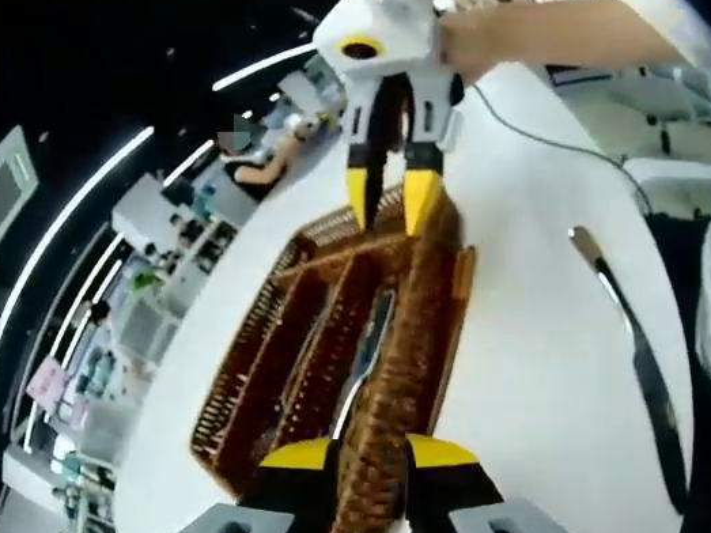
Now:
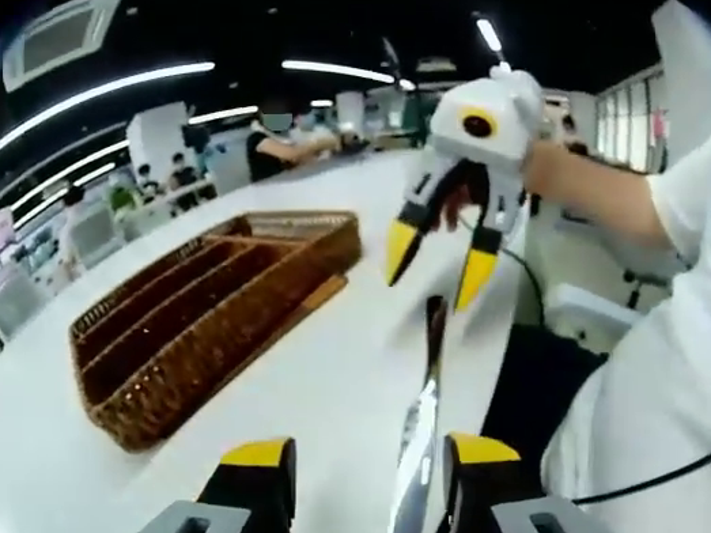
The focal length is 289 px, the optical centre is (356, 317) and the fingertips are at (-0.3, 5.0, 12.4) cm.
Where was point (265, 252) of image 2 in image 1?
[368, 260]
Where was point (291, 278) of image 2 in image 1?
[428, 275]
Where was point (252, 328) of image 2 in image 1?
[423, 353]
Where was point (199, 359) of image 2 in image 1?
[395, 422]
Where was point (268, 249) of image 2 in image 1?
[370, 256]
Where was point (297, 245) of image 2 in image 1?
[404, 237]
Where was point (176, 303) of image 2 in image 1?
[312, 370]
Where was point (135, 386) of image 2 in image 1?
[353, 498]
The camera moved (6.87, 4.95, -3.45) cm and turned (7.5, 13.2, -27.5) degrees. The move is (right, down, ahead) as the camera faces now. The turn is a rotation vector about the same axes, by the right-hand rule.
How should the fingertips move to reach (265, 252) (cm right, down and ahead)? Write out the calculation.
Same point in image 1: (368, 260)
Lens distortion: too large to triangulate
Depth by eye ≈ 31.8 cm
Right of the camera ≈ -10.6 cm
Down from the camera ≈ -7.6 cm
Offset = (right, down, depth) - fingertips = (-10.6, -7.6, 31.8) - (-0.3, 5.0, 12.4) = (-10.3, -12.6, 19.4) cm
Between the fingers? no
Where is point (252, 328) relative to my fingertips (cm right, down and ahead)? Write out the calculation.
Same point in image 1: (423, 353)
Lens distortion: too large to triangulate
Depth by eye ≈ 23.1 cm
Right of the camera ≈ -8.8 cm
Down from the camera ≈ 0.9 cm
Offset = (right, down, depth) - fingertips = (-8.8, 0.9, 23.1) - (-0.3, 5.0, 12.4) = (-8.5, -4.1, 10.7) cm
Between the fingers? no
